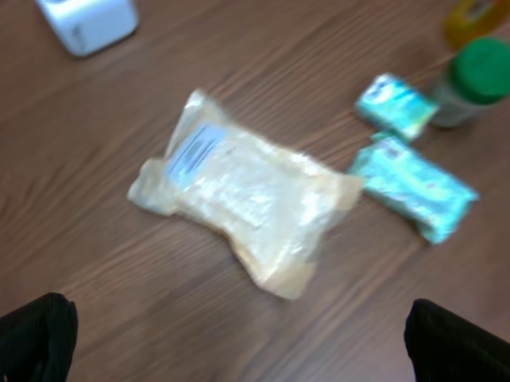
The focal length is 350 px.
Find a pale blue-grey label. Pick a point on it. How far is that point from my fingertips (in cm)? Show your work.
Where the fingertips would meet: pixel (235, 314), depth ≈ 9.5 cm
Pale blue-grey label: pixel (192, 153), depth ≈ 36.1 cm
Ahead = object depth - fingertip depth = 36.1 - 9.5 = 26.6 cm
Right of the fingertips ≈ -4.7 cm
Down from the fingertips ≈ -7.4 cm
Total distance = √(ahead² + right² + down²) = √(26.6² + (-4.7)² + (-7.4)²) = 28.0 cm
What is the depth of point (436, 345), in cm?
8.1
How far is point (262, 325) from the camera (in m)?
0.366
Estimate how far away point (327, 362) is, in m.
0.359
